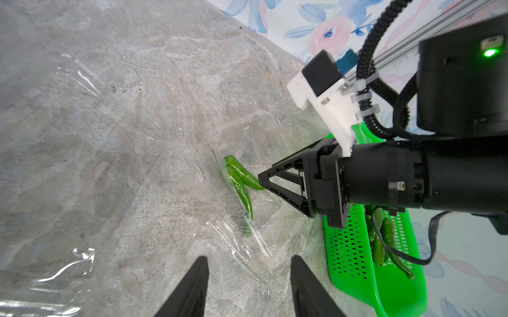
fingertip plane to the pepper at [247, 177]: 0.165 m.
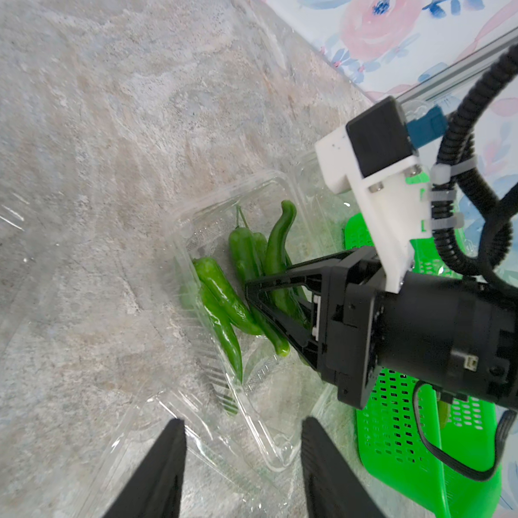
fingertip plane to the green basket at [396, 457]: 0.117 m.
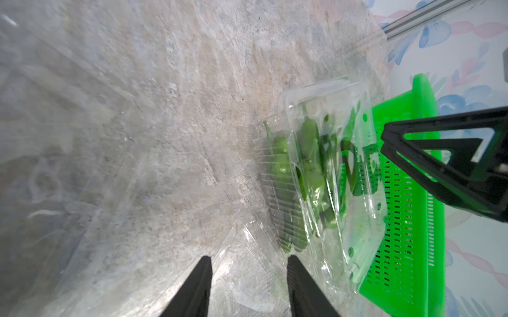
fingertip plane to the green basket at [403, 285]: 0.077 m.
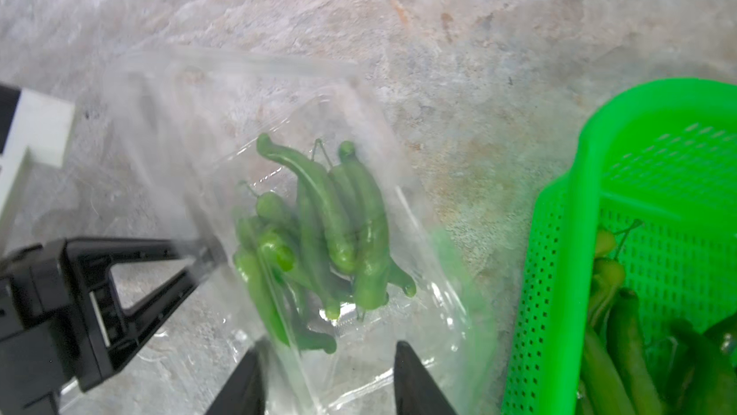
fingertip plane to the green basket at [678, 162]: 0.130 m.
